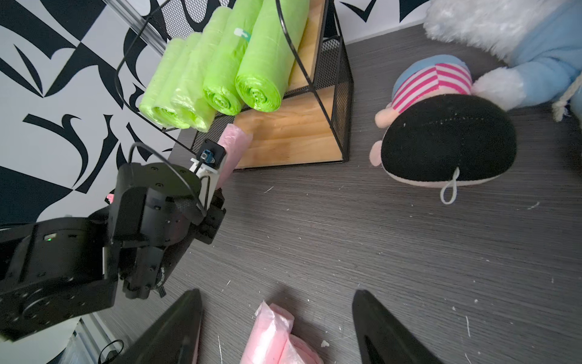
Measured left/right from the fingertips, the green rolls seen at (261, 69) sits 0.7 in left.
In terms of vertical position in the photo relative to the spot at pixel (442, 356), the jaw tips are further up.
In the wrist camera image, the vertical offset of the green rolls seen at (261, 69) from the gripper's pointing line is 3.6 in up.
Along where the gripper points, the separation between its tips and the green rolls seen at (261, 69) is 6.0 in.
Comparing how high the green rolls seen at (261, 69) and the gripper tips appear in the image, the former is higher.
